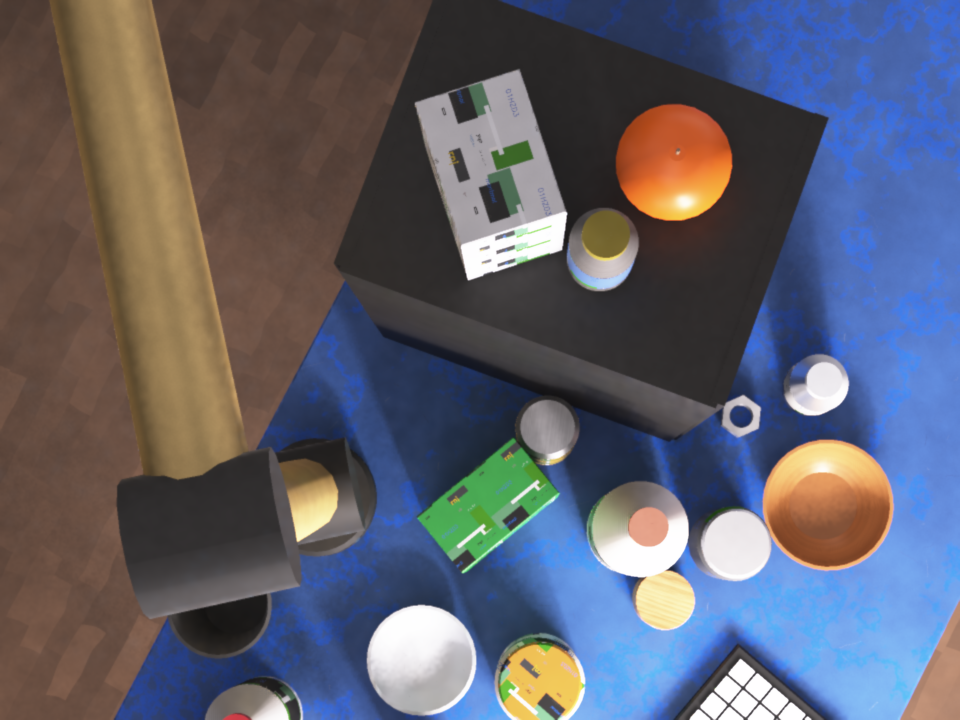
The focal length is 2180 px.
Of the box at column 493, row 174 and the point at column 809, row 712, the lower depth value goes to the box at column 493, row 174.
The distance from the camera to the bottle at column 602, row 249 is 1.36m.
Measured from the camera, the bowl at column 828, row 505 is 1.93m away.
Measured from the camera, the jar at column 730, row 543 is 1.81m away.
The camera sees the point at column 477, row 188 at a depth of 1.32m.
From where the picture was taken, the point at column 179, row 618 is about 1.85m away.
